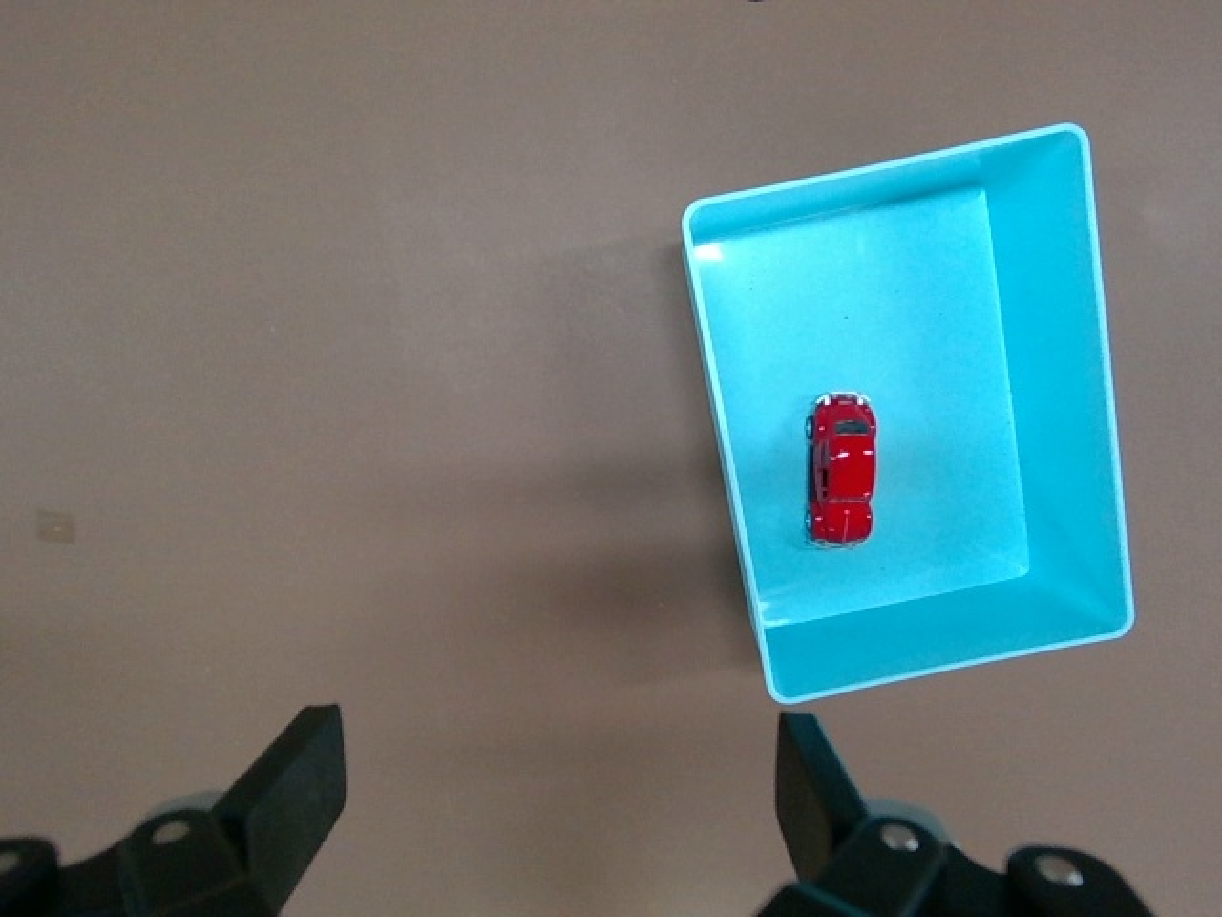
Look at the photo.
The real-world width of the glossy red car at pixel column 842, row 428 is close to 46 mm.
Measured end to end, the glossy red car at pixel column 842, row 428 is approximately 111 mm.
In camera coordinates, the blue box at pixel column 930, row 285 has a depth of 534 mm.
